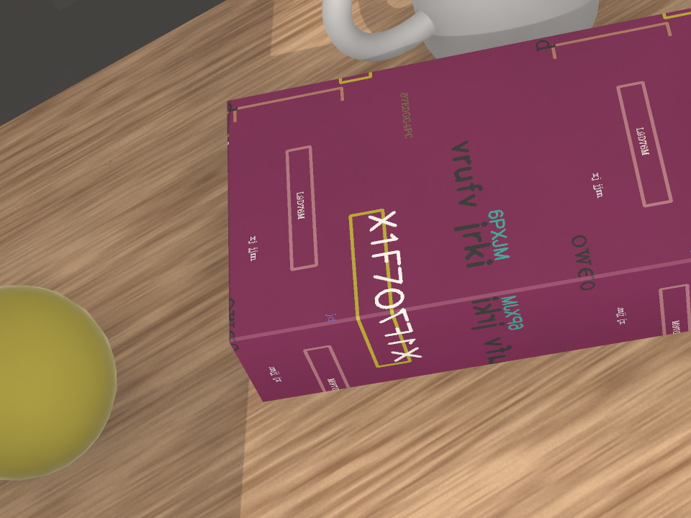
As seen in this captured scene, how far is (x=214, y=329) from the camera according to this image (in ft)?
1.574

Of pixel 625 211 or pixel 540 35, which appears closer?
pixel 625 211

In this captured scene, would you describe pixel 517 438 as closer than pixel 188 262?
Yes

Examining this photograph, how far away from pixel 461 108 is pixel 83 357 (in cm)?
14.2

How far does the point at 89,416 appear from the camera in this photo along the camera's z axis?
435 mm

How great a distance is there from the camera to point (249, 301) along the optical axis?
0.434 metres

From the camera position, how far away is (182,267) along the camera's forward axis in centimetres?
49.8

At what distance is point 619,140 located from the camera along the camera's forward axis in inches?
17.21

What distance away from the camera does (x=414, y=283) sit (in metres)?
0.424

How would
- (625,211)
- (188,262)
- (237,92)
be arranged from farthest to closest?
(237,92) > (188,262) > (625,211)

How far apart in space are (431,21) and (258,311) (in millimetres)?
137

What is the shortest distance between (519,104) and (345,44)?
70mm

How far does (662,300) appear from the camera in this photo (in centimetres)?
42.3

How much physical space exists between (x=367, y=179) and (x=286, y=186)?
0.087 ft

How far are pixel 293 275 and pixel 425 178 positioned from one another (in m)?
0.051

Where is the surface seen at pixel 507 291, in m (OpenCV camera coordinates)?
(0.047, 0.009, 0.416)

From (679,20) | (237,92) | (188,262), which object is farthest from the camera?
(237,92)

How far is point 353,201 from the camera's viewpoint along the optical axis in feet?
1.467

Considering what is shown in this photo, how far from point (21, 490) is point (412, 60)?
20.7 centimetres

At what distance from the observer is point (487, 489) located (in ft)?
1.392

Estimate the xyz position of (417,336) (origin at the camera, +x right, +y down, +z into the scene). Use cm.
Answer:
(2.2, 2.3, 43.2)

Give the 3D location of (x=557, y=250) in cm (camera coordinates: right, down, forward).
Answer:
(6.2, -0.2, 41.9)

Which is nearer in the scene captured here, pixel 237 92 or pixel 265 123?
pixel 265 123
